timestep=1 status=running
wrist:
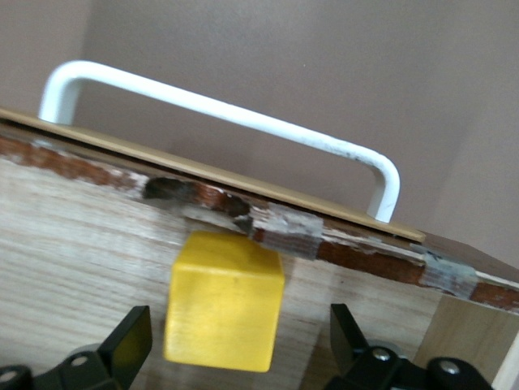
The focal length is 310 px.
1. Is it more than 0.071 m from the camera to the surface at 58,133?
yes
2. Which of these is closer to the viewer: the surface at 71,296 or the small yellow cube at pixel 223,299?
the small yellow cube at pixel 223,299
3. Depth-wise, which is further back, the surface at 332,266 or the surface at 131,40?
the surface at 131,40
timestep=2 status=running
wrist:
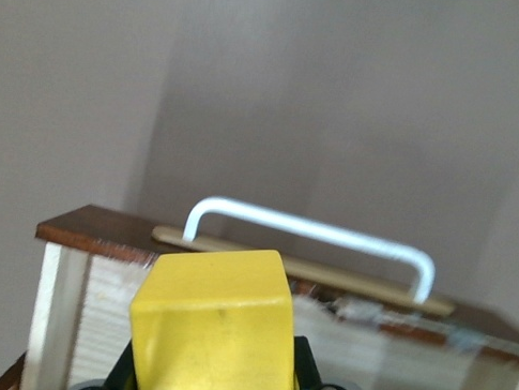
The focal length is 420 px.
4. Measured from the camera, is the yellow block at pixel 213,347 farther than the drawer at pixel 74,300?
no
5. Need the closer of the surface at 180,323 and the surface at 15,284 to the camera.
the surface at 180,323
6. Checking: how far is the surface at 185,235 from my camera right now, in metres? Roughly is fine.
about 0.27 m
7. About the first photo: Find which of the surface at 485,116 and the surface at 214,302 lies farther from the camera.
the surface at 485,116
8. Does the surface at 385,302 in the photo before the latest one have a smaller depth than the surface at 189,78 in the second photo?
yes
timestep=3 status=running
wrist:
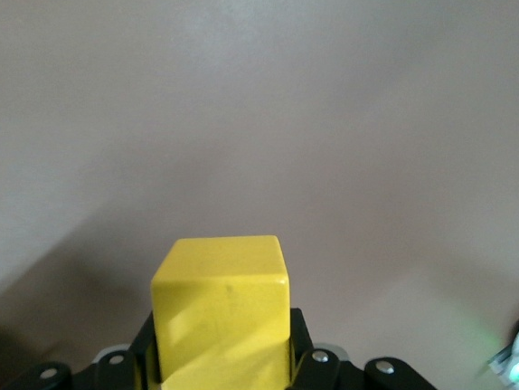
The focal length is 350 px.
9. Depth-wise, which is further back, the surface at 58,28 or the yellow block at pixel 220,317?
the surface at 58,28
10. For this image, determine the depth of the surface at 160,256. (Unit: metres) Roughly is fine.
about 0.43 m
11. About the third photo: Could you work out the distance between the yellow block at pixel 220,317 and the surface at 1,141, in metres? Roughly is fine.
about 0.37 m
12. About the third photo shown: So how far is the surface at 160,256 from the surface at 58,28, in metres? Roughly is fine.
about 0.27 m
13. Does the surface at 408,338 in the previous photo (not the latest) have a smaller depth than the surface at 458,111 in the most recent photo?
yes
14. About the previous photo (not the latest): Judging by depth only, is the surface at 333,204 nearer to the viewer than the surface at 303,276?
no
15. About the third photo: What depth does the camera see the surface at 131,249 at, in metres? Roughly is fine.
about 0.42 m
